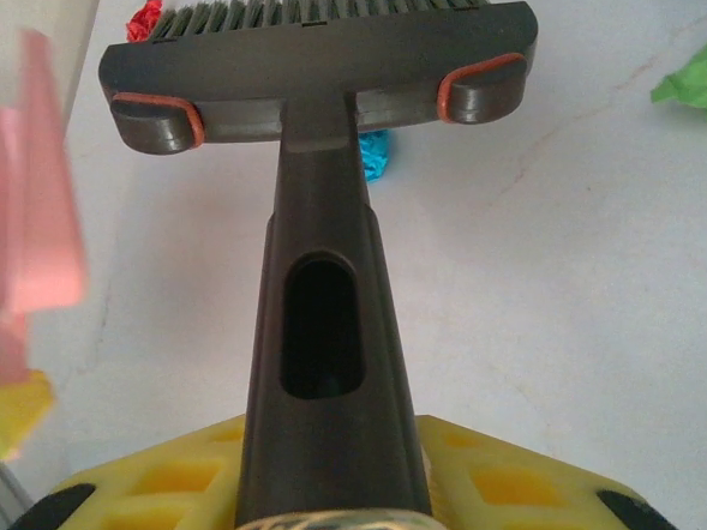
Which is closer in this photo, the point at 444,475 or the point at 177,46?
the point at 444,475

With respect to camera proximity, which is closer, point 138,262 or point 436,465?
point 436,465

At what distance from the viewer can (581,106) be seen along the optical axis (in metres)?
0.210

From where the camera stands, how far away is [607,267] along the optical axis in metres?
0.194

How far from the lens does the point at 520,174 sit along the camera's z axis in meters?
0.222

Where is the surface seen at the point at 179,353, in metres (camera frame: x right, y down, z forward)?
(-0.132, 0.067, 0.352)

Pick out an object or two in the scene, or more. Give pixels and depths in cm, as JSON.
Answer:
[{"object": "dark brush", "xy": [318, 64], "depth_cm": 14.2}]

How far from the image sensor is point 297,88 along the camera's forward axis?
5.34 inches

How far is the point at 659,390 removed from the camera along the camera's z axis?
17.7 cm

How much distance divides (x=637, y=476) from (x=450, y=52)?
165mm

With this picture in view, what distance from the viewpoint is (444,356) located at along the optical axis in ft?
0.750

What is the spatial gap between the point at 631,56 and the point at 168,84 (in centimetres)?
18.7

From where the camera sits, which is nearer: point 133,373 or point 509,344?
point 509,344

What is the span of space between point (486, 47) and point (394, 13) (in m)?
0.036

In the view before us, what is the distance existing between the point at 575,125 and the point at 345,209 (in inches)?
6.40

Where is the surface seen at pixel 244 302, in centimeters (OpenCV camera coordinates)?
(-7.4, 2.6, 31.8)

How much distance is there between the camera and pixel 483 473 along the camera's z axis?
7.1 cm

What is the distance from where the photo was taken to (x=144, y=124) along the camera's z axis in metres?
0.138
